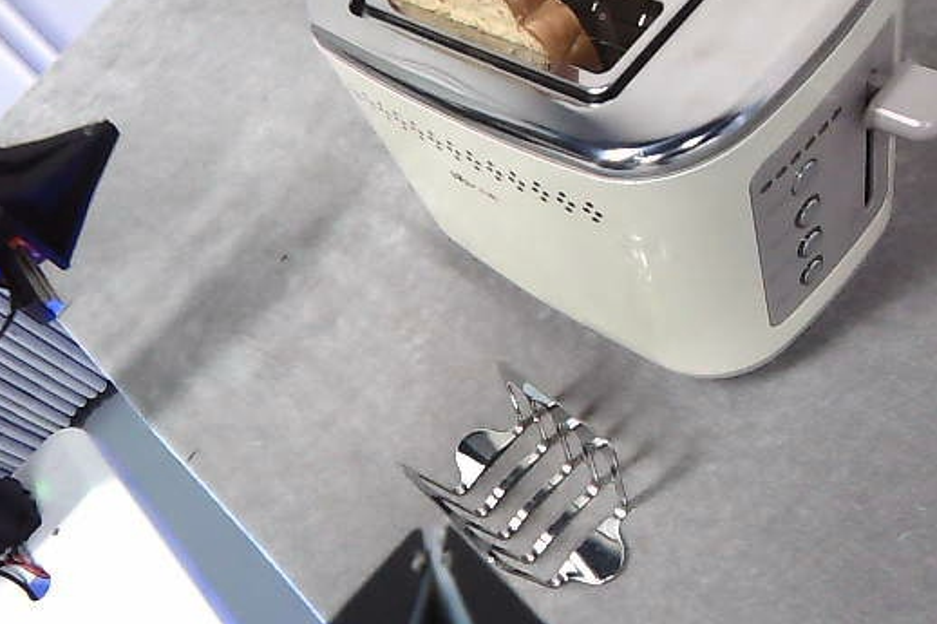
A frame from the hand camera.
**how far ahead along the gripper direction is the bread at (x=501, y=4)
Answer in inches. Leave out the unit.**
9.4

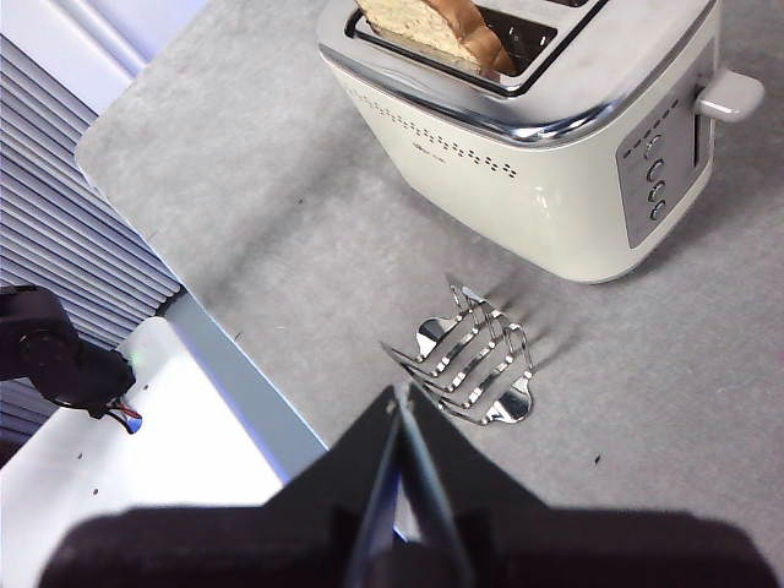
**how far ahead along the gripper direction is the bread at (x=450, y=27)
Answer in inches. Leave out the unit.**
9.4

